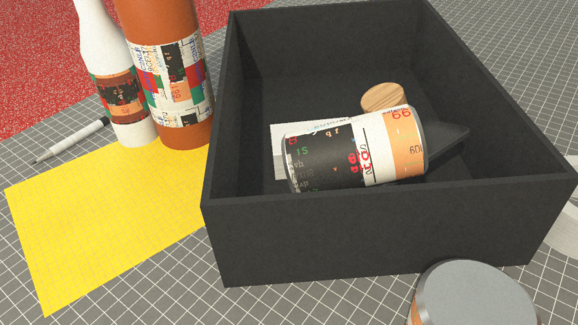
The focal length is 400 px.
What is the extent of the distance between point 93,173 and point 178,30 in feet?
0.739

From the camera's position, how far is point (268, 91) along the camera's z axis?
64.8cm

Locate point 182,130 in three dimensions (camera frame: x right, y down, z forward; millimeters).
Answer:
(-141, -42, 526)

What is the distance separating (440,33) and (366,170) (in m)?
0.308

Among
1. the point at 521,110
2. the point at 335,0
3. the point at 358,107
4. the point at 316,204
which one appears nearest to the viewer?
the point at 316,204

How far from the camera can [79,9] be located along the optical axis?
44.5cm

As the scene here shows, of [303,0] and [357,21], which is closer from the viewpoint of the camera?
[357,21]

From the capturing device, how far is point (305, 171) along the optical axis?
1.127 feet

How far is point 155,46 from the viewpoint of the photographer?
0.446 metres

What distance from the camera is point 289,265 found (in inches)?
14.53

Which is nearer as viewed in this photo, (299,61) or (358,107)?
(358,107)

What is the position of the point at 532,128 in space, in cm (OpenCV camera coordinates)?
(22.1, -3.1, 35.9)

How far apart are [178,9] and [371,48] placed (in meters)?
0.338

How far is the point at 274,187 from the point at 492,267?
0.269 meters

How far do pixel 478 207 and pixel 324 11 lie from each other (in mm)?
402

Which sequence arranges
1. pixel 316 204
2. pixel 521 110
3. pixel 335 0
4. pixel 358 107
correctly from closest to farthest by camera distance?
pixel 316 204 → pixel 521 110 → pixel 358 107 → pixel 335 0

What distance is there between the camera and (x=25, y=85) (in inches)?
79.90

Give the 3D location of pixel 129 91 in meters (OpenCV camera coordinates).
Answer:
(-0.204, -0.090, 0.507)

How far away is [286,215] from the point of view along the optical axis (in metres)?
0.321

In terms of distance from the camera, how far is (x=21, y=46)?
238.6 centimetres

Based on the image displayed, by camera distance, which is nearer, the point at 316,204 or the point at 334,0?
the point at 316,204

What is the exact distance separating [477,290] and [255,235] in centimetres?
17.1

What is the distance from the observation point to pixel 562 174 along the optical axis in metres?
0.314
